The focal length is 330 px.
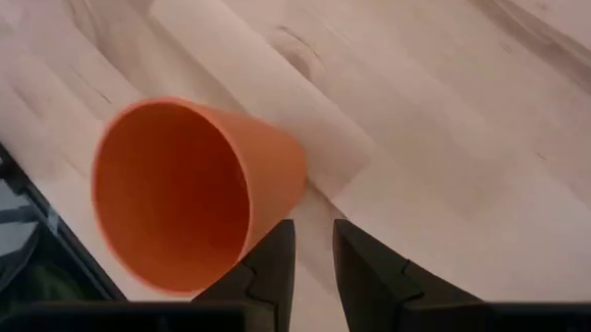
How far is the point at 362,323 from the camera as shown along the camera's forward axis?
83 mm

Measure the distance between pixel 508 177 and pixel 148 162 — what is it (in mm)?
185

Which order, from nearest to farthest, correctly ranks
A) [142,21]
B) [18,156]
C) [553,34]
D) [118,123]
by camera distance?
[118,123]
[553,34]
[142,21]
[18,156]

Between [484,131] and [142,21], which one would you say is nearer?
[484,131]

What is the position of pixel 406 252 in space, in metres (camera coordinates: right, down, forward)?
(0.066, 0.052, 0.198)

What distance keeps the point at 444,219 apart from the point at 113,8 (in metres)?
0.276

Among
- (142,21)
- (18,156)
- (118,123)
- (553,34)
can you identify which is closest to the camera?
(118,123)

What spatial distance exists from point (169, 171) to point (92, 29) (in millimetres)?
174

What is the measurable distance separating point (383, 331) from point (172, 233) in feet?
0.396

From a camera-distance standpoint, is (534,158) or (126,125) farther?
(534,158)

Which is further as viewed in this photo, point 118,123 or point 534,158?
point 534,158

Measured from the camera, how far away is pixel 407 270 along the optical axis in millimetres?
70

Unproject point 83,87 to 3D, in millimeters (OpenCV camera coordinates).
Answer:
(-175, -65, 267)

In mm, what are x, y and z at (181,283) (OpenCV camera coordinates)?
(-46, 48, 132)

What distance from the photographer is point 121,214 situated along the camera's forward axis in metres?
0.144

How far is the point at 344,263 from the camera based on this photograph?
0.096 meters

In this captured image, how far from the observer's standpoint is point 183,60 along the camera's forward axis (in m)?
0.234

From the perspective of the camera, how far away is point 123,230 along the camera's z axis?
5.61 inches

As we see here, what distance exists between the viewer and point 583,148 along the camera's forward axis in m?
0.166

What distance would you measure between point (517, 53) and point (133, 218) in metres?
0.205

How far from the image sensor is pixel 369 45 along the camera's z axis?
0.193m

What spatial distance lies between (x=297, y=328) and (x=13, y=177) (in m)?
0.296

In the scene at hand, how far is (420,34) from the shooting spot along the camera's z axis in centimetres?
18.4
